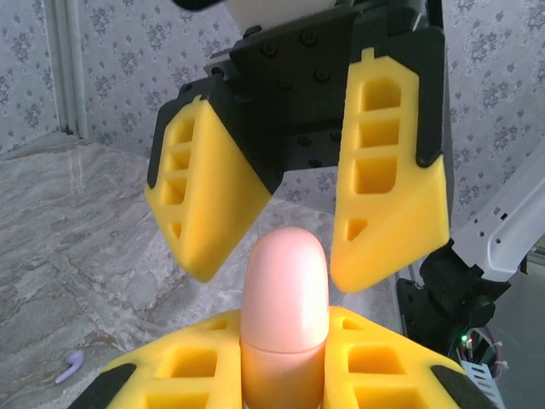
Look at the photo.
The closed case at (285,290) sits 6.7 centimetres from the camera.
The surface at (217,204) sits 12.4 centimetres from the camera.
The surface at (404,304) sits 50.9 centimetres from the camera.
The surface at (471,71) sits 58.4 centimetres from the camera.
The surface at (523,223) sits 34.5 centimetres from the camera.
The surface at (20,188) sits 53.2 centimetres from the camera.
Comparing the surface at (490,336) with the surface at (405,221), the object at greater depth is the surface at (490,336).
